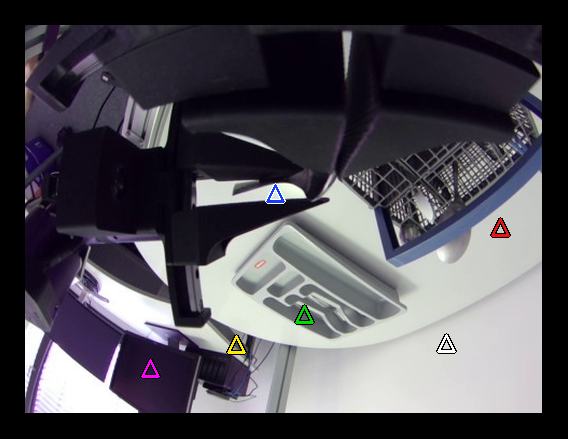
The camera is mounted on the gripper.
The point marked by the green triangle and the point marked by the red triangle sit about 56.5 centimeters from each other.
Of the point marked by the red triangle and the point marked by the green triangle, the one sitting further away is the point marked by the green triangle.
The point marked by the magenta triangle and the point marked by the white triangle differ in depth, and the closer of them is the point marked by the white triangle.
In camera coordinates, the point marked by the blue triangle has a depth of 44.3 centimeters.
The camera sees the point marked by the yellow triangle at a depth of 120.2 centimeters.
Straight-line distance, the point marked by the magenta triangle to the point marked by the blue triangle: 125.2 centimeters.
